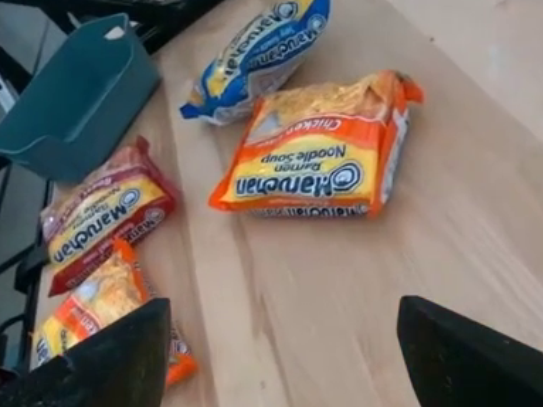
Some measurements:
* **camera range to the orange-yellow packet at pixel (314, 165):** 29.4 cm
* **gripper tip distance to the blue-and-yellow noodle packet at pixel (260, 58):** 29.6 cm
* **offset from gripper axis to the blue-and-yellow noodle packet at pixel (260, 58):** 0.6 cm right, 6.1 cm up
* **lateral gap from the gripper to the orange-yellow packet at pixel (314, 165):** 3.7 cm right
